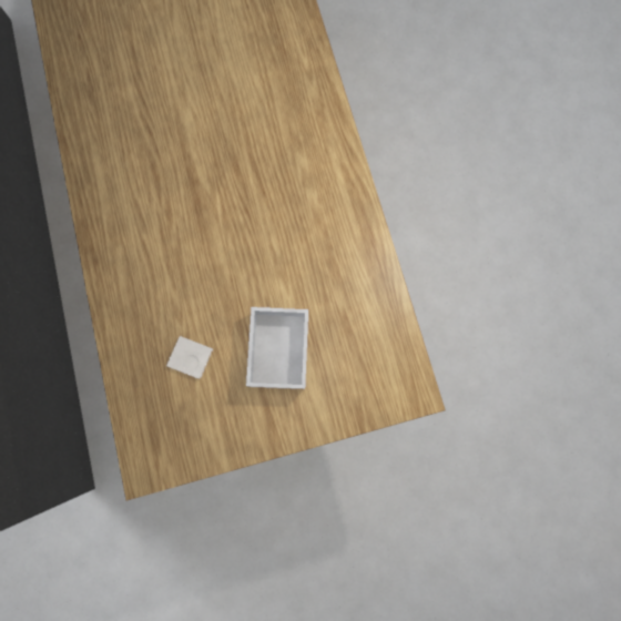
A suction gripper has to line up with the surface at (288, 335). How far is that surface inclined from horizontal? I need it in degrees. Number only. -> 0
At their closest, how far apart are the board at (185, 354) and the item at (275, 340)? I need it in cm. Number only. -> 7.4
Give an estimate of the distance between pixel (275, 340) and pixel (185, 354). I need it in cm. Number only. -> 17.2
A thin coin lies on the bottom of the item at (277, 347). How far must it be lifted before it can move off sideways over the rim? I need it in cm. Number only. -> 4.4
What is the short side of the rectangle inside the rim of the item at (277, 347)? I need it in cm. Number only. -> 9.4
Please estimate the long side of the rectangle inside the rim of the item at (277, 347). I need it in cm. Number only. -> 13.2
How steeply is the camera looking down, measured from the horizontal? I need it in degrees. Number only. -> 79
